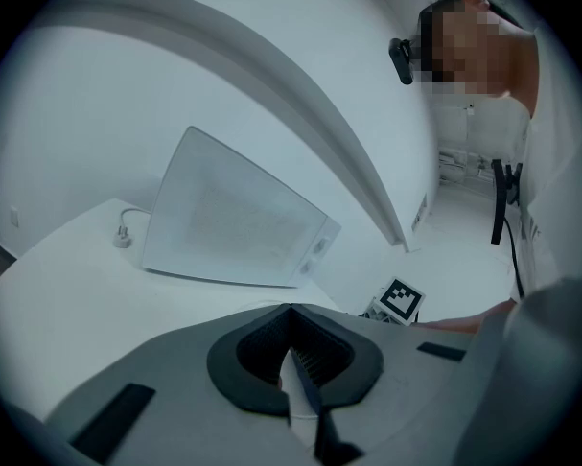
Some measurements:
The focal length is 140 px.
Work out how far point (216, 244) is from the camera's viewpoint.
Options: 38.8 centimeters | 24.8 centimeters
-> 24.8 centimeters
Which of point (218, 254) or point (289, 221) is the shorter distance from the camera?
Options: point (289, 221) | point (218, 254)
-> point (218, 254)
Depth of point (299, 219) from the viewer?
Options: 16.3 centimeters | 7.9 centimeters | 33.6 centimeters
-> 33.6 centimeters
